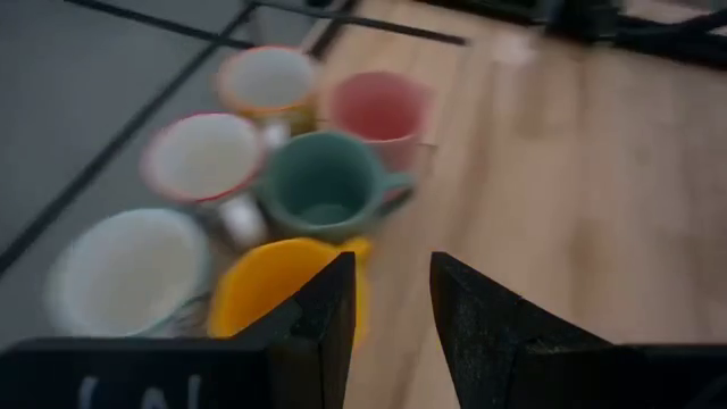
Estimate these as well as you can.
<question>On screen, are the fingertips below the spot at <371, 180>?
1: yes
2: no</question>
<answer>1</answer>
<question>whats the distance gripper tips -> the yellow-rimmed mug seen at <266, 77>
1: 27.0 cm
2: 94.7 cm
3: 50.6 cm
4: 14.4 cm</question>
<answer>1</answer>
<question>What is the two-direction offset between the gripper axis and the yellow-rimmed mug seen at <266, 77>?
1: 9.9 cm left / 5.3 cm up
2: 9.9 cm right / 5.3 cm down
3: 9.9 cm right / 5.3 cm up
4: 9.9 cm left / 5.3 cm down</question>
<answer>1</answer>
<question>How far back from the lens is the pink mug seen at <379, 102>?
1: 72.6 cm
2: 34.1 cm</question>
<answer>2</answer>
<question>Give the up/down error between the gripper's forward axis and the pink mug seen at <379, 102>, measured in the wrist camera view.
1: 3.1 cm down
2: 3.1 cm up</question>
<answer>2</answer>
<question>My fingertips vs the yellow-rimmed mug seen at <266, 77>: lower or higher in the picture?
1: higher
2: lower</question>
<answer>2</answer>
